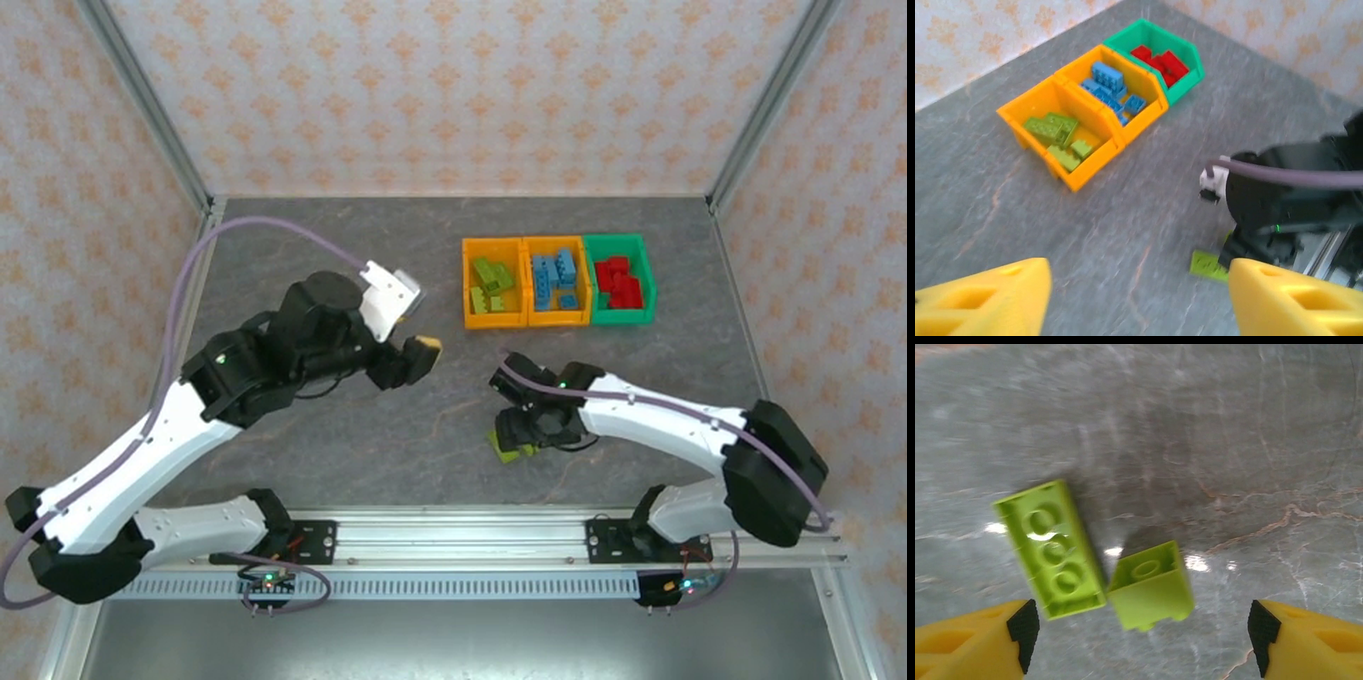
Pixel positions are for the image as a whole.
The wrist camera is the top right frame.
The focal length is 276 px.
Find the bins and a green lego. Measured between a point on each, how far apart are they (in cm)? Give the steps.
Bins: at (1097, 105), depth ≈ 45.5 cm
Green lego: at (1207, 267), depth ≈ 39.7 cm
Offset across the image ≈ 29.8 cm
Depth offset = 45.5 − 39.7 = 5.8 cm
Total distance = √(offset across the image² + depth offset²) = √(29.8² + 5.8²) = 30.4 cm
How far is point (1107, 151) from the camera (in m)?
0.460
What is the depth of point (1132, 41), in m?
0.591
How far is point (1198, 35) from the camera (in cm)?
69.2
